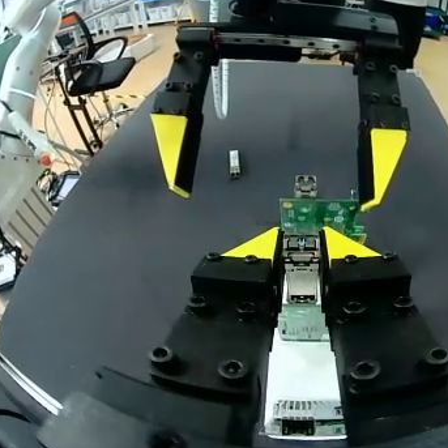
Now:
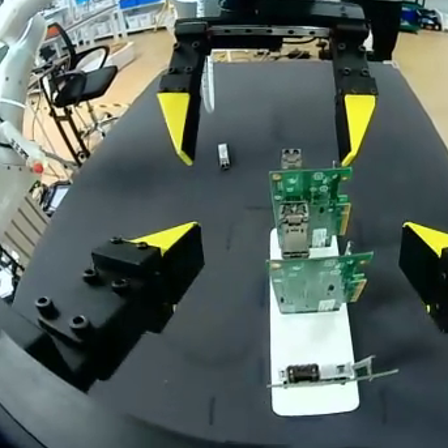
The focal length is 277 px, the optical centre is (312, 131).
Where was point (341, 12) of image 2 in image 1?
[370, 24]
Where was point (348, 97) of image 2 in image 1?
[374, 131]
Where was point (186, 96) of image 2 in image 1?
[182, 119]
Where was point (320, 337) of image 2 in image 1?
[319, 366]
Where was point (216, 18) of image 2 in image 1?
[225, 24]
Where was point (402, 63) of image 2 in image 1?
[424, 70]
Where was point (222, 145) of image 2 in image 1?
[234, 152]
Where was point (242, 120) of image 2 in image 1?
[256, 126]
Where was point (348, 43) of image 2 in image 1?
[377, 62]
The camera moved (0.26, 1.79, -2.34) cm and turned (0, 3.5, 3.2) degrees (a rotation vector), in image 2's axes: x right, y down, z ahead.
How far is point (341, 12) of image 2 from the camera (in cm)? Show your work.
In image 1: (370, 24)
Lens distortion: too large to triangulate
Depth ≈ 17.8 cm
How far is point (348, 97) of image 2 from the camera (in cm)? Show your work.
In image 1: (374, 131)
Lens distortion: small
With the camera's turn undone = (374, 131) rotated by (0, -3.5, -3.2) degrees = (356, 128)
Disparity in y = 128 - 97 = 31 px
Pixels from centre = 128 - 131 = -3 px
Depth = (focal length × move down - pixels from centre × move ahead) / disparity = (277 × 1.79 - (-3) × (-2.34)) / 31 = (495.83 - 7.02) / 31 = 488.81 / 31 = 15.8 cm
